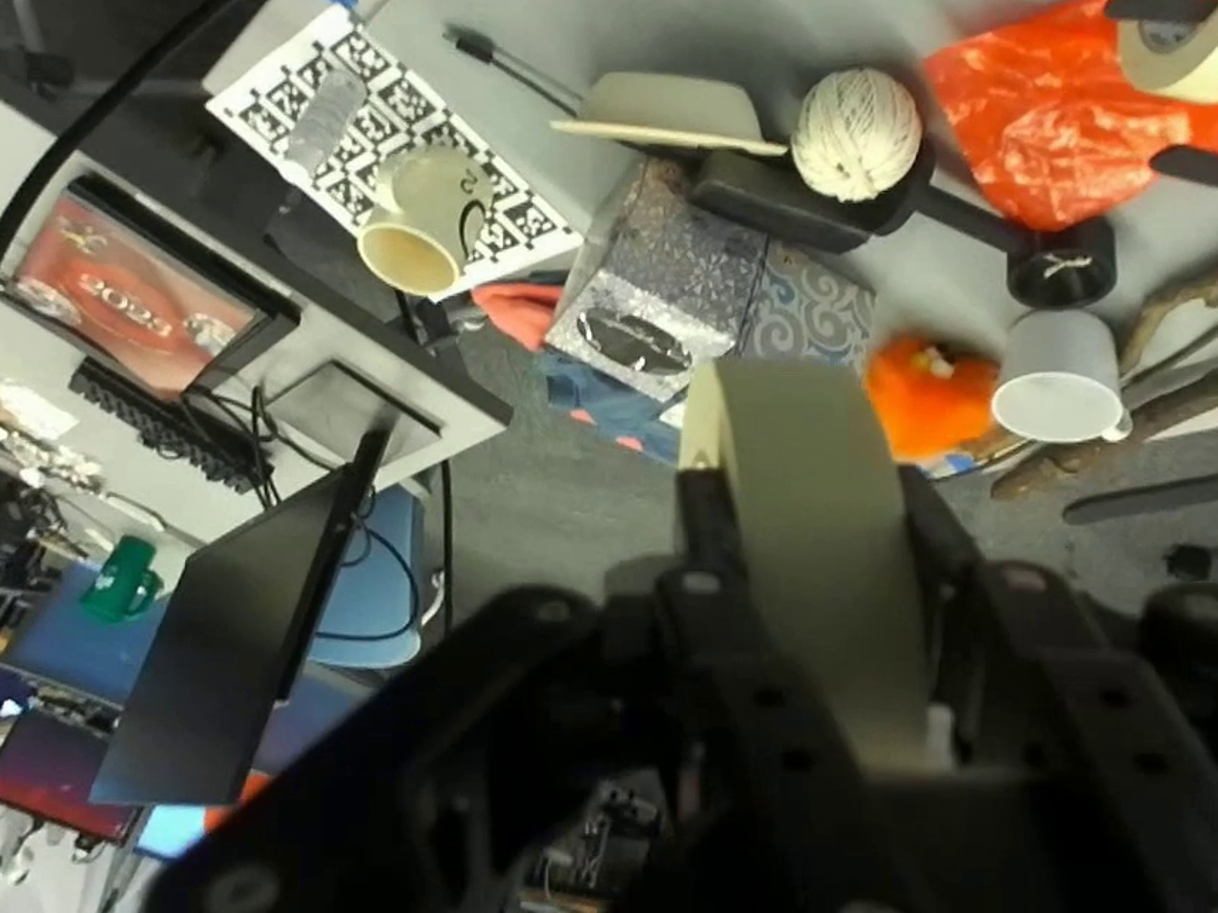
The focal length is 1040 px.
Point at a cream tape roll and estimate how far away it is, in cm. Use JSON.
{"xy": [784, 426], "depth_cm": 17.0}
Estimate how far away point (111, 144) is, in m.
1.083
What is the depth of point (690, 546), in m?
0.140
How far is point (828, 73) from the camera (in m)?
0.699
